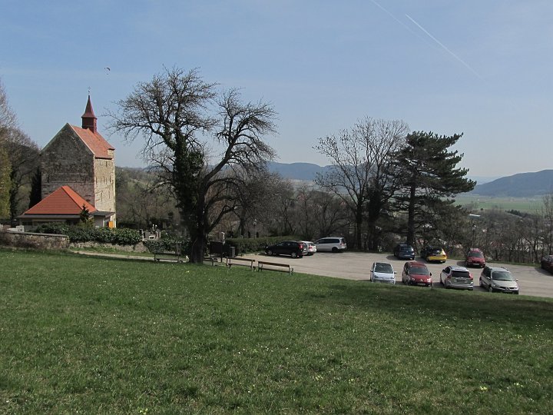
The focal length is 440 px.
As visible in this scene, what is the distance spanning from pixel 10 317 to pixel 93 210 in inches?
1564

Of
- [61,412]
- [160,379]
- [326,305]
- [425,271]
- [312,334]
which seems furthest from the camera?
[425,271]

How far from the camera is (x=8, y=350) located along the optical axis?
713 centimetres

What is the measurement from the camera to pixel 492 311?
14.6 metres

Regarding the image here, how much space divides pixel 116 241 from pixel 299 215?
104ft

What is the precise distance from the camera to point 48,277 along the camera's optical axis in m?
14.6

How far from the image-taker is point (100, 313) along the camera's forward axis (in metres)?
10.1

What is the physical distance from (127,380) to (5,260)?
15597 mm

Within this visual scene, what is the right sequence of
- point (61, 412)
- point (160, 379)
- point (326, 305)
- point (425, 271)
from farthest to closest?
point (425, 271) → point (326, 305) → point (160, 379) → point (61, 412)

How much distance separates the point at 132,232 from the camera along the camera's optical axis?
3769cm

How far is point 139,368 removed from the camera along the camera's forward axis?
22.4ft

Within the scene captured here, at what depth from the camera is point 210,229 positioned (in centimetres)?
2930

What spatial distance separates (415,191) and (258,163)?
97.2ft

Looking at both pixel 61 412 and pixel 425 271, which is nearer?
pixel 61 412

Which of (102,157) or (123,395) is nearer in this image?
(123,395)

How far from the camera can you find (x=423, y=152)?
161 ft

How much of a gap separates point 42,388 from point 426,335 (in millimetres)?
8007

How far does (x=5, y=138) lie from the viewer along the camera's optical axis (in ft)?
143

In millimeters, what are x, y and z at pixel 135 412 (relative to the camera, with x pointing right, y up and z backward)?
(-1710, -2484, -5371)

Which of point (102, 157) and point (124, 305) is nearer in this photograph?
point (124, 305)

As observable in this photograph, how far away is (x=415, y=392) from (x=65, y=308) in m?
7.94

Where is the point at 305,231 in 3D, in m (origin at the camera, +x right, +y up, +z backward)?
(3.97, -3.33, -60.97)

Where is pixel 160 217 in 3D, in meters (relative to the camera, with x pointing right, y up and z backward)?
(-17.75, -1.58, -67.50)
